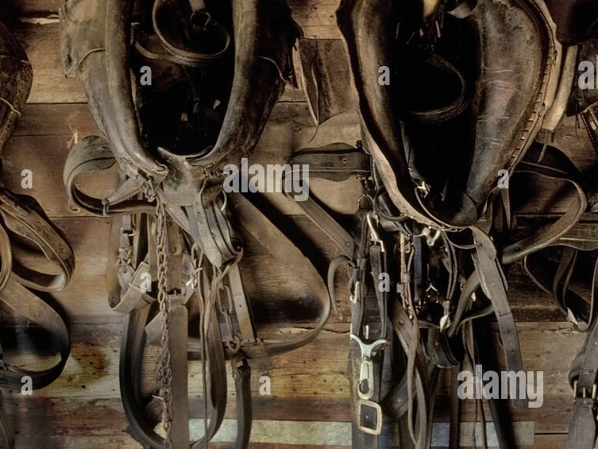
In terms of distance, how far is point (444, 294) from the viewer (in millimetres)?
1832

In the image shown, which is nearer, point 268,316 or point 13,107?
point 13,107

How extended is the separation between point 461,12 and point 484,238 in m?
0.54

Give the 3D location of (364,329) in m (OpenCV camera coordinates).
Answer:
(0.17, 0.28, 1.77)

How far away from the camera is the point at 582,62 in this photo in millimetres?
1586

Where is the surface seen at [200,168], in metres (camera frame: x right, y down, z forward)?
(-0.22, -0.13, 1.50)

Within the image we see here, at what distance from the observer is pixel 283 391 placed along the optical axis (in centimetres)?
201

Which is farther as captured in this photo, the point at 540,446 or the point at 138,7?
the point at 540,446

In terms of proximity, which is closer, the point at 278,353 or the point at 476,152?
the point at 476,152

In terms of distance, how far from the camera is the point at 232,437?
2006 mm

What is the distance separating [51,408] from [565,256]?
1.55 metres

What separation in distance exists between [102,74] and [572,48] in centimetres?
107

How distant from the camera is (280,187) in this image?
181 cm

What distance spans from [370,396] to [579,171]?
2.73 feet

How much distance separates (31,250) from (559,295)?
1.49 metres

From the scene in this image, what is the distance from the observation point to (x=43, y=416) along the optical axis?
199 cm

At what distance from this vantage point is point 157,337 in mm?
1866

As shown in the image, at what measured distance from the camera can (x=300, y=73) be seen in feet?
5.25

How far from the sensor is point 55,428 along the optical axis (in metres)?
2.00

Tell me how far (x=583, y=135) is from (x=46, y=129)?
1.47 m

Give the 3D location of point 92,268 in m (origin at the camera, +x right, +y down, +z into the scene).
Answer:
(-0.60, 0.13, 1.90)
